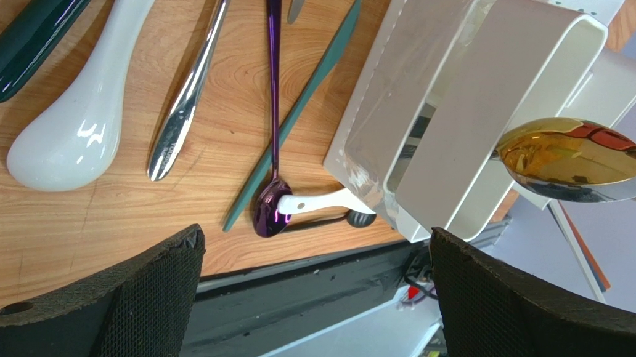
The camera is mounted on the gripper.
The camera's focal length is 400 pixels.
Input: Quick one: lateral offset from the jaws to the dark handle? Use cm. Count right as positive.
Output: -10.8
